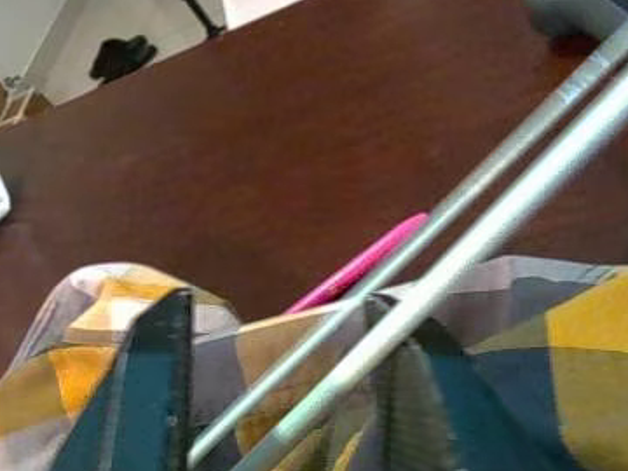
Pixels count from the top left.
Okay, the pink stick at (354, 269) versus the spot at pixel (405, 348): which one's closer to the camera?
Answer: The spot at pixel (405, 348)
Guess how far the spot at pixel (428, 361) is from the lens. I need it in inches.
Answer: 3.5 inches
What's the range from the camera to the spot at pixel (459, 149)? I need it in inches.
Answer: 15.2 inches
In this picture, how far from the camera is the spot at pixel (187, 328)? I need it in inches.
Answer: 3.8 inches
